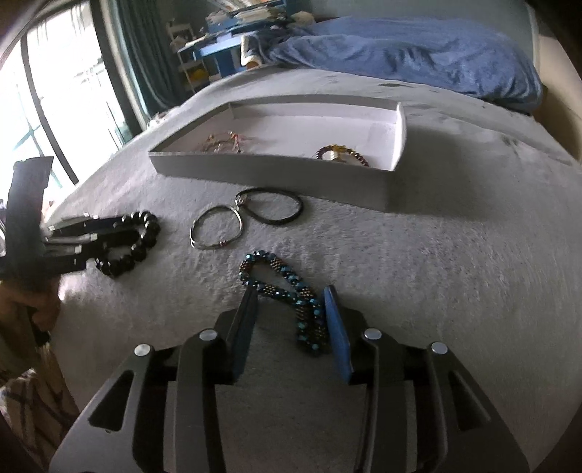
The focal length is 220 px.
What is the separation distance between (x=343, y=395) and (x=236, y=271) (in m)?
0.097

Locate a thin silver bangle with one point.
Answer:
(217, 229)

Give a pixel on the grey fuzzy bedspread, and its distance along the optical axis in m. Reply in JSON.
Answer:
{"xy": [437, 255], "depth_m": 0.122}

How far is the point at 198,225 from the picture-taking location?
0.581 ft

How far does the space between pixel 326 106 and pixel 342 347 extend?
0.314m

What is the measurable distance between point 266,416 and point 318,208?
143mm

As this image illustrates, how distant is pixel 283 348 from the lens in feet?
0.336

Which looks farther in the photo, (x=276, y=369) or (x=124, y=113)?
(x=124, y=113)

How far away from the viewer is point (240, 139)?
285mm

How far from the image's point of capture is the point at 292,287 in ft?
0.416

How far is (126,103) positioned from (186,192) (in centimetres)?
217.7

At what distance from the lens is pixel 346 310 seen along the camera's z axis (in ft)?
0.299

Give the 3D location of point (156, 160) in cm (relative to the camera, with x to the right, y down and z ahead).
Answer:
(-16.8, -10.0, 23.8)

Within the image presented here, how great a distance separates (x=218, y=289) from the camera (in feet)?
0.433

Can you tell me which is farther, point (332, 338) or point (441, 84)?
point (441, 84)

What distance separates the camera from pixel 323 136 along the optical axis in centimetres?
24.8

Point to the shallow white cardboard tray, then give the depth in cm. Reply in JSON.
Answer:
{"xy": [273, 178], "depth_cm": 18.1}

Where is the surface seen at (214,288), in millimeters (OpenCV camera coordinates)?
(-46, 31, 133)

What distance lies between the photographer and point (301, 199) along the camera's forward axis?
17.9cm
